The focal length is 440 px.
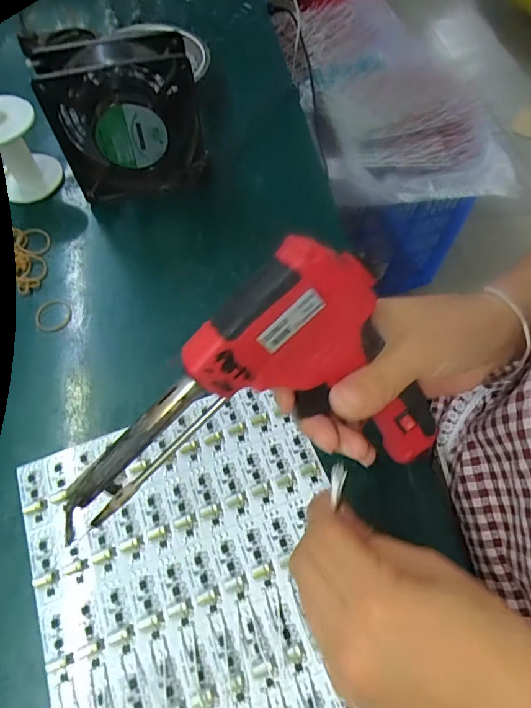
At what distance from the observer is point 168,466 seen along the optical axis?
310 mm

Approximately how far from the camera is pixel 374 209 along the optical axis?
858mm

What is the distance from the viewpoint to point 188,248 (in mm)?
464

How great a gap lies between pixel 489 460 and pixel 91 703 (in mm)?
274

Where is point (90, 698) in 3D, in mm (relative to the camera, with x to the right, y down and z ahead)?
(-98, 194, 248)

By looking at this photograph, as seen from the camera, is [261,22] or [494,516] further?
[261,22]

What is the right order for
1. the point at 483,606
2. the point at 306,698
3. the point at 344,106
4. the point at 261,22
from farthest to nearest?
the point at 344,106
the point at 261,22
the point at 306,698
the point at 483,606

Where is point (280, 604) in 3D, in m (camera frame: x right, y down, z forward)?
(0.009, 0.154, 0.271)

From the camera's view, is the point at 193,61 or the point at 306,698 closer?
the point at 306,698

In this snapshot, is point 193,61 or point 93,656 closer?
point 93,656

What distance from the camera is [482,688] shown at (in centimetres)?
15.9

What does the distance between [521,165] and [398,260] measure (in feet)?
2.622

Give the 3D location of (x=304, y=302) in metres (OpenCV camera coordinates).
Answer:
(0.017, -0.023, 0.195)

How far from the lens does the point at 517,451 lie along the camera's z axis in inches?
9.51

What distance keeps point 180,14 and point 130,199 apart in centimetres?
32.9

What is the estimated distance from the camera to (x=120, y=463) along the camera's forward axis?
0.208m

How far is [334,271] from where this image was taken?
197 millimetres

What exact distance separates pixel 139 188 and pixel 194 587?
13.79 inches

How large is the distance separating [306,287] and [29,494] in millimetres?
243

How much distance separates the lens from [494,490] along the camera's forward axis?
279 millimetres

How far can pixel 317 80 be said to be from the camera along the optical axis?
967 mm

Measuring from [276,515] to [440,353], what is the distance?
154 millimetres

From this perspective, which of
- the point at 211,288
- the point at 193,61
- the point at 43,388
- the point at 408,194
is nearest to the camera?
the point at 43,388
